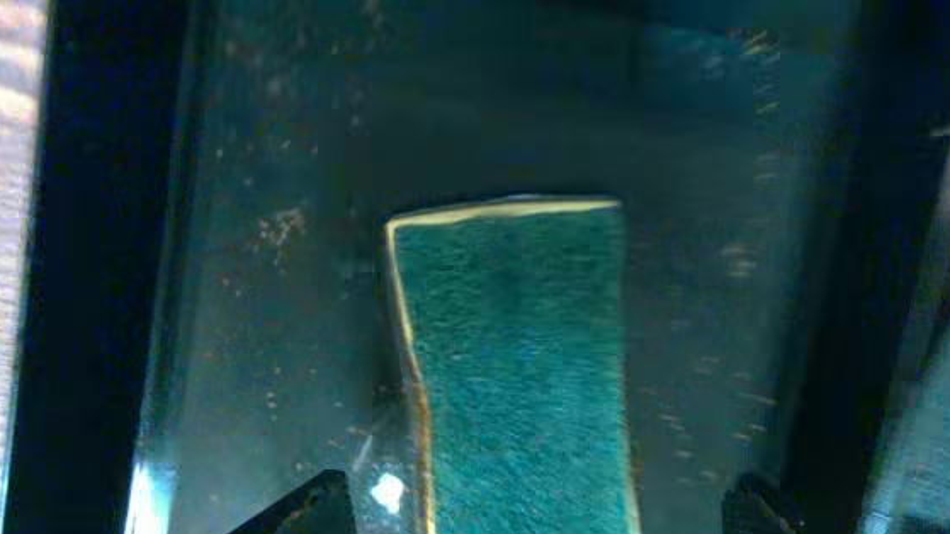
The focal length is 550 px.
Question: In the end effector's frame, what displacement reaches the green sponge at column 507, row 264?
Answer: 0.007 metres left; 0.026 metres up; 0.046 metres forward

